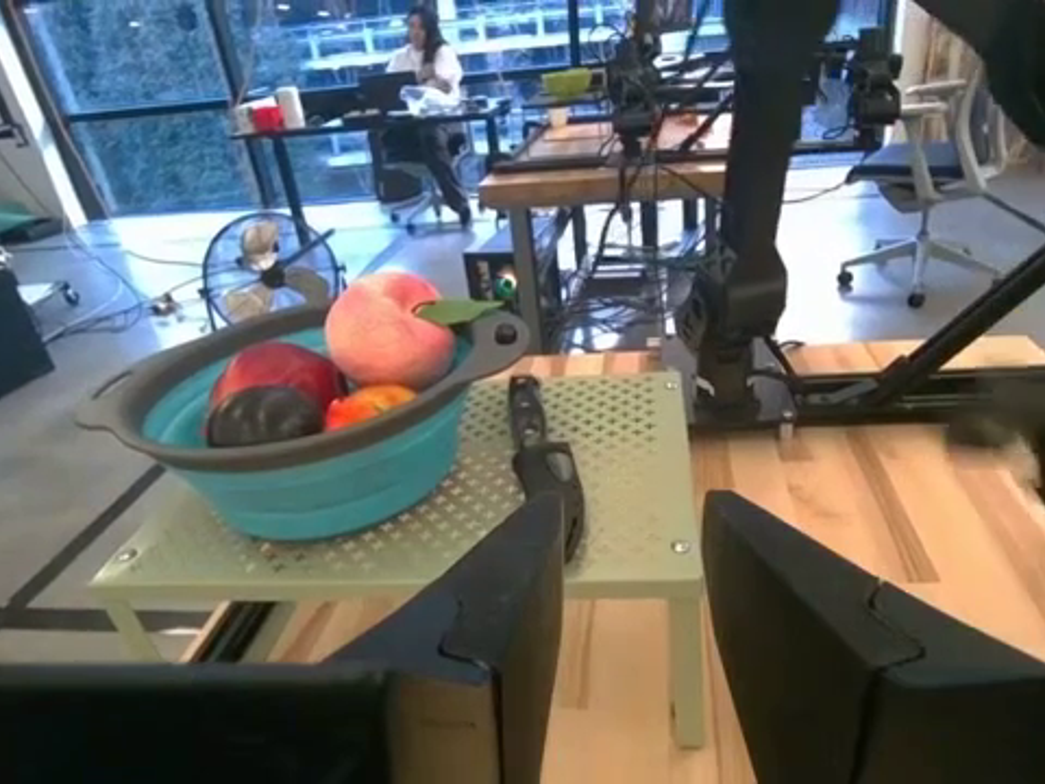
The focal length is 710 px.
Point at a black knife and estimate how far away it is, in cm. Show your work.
Pixel: (543, 460)
Opposite edges: (520, 479), (571, 454)
Size in the image = sqrt((571 - 520)^2 + (479 - 454)^2) = 57 px
Actual size: about 3.2 cm
Depth = focal length * actual size / size in the image = 710 * 3.2 / 57 = 39.9 cm
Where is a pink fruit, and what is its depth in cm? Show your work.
Pixel: (388, 349)
Opposite edges: (325, 331), (451, 331)
Size in the image = 451 - 325 = 126 px
Actual size: about 7.0 cm
Depth = focal length * actual size / size in the image = 710 * 7.0 / 126 = 39.4 cm
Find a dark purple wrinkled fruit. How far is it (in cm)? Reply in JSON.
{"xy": [266, 414], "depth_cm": 33.4}
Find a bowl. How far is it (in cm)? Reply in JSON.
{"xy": [305, 488], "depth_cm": 33.3}
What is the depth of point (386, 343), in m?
0.391
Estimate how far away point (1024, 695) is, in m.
0.041
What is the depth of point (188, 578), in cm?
36.0
